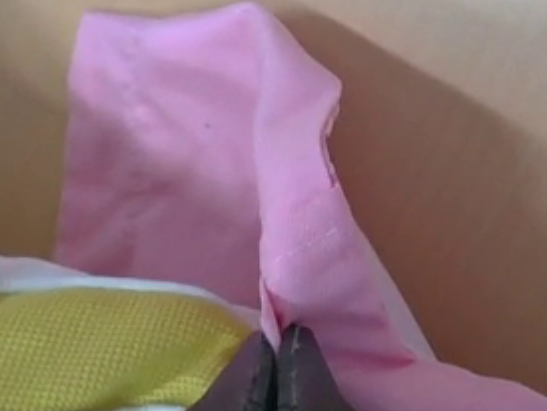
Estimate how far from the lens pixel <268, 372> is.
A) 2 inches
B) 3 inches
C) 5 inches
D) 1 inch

C

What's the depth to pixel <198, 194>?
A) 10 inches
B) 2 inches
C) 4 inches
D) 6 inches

A

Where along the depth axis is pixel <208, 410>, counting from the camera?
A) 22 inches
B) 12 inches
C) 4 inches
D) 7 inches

C

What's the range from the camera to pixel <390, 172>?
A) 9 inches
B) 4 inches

A

